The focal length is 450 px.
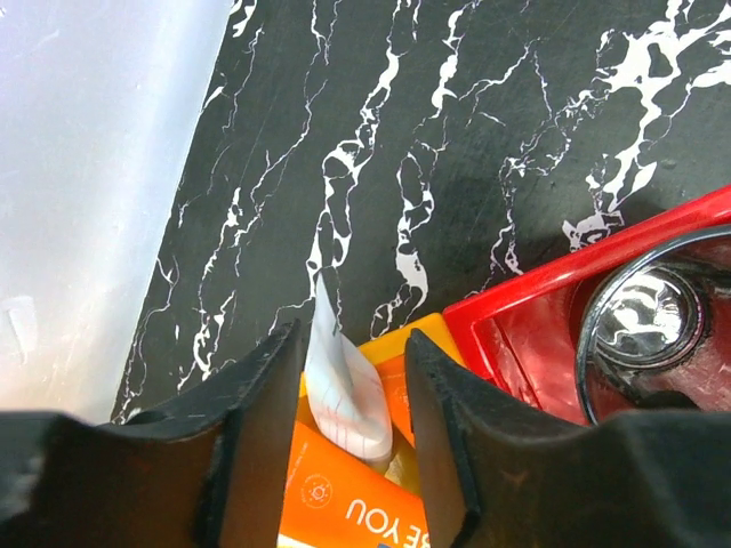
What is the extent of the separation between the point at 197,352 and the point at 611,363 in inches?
10.37

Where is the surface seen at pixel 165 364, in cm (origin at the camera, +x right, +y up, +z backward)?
(-14.4, -6.6, -33.4)

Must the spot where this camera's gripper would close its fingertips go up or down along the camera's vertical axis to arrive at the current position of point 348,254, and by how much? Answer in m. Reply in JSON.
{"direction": "up", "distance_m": 0.033}

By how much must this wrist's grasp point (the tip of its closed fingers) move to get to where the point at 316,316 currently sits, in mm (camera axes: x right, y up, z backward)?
(-12, 5, -11)

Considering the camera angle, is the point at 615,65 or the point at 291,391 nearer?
the point at 291,391

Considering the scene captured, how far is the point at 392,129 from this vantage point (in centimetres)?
26.0

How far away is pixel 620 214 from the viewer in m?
0.225

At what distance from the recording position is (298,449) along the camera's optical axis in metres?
0.204

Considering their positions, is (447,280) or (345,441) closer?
(345,441)

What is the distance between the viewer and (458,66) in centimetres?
24.5

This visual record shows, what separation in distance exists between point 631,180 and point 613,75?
0.174 feet

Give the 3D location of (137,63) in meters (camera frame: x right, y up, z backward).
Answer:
(-0.141, 0.137, -0.285)

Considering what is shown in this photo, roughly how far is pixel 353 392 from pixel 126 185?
0.241 metres

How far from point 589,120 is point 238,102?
21.1 cm

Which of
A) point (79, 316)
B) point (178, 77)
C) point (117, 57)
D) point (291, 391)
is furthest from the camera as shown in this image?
point (79, 316)

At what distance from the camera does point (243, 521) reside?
2.92 inches

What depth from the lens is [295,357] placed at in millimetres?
127

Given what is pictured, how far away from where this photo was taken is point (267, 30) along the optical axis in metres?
0.282

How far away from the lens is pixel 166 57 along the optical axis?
0.298 meters

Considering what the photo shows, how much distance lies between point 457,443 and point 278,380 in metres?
0.048

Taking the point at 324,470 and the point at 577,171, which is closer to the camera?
the point at 324,470

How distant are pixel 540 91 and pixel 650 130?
2.21 inches

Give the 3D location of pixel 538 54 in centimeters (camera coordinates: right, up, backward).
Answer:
(9.5, 11.6, -23.1)

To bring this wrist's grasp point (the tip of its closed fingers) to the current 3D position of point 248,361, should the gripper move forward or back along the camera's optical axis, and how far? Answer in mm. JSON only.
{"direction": "back", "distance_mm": 43}

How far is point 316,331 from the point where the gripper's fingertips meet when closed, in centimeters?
1.7

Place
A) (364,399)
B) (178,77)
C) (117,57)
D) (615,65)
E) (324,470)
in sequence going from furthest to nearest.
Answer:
(178,77) → (117,57) → (615,65) → (324,470) → (364,399)

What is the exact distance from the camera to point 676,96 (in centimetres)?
21.3
